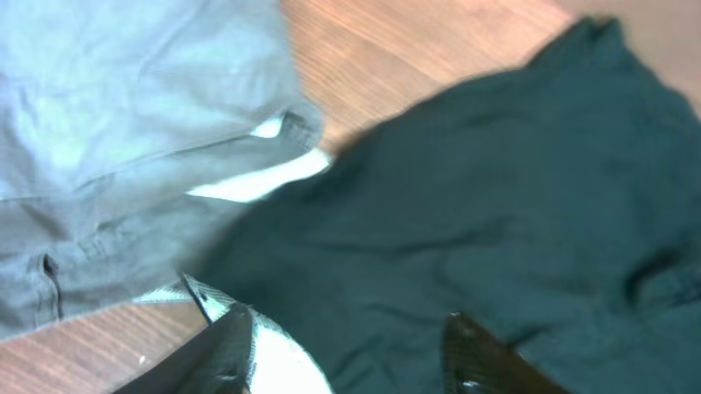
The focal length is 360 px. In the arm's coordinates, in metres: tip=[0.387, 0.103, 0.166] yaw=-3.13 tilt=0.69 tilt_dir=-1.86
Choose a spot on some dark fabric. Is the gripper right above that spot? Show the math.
Dark fabric: pixel (505, 211)
Spot straight below the gripper: (295, 290)
Offset right in the image: about 0.169 m
Offset up in the image: about 0.062 m
Image right, in the arm's axes = (cos(yaw), sin(yaw)) = (cos(-3.13), sin(-3.13)) = (-1.000, -0.012)
Image up, in the arm's axes = (-sin(yaw), cos(yaw)) = (0.012, -1.000)
Move = offset right * image right + offset up * image up = 0.169 * (-1.000, -0.012) + 0.062 * (0.012, -1.000) = (-0.168, -0.064) m
Goal = tip + move = (0.387, 0.103) + (-0.168, -0.064) = (0.219, 0.039) m
Length of the move = sqrt((-0.168)^2 + (-0.064)^2) = 0.180 m
Lined up (within 0.02 m)? 0.180 >= 0.02, so no
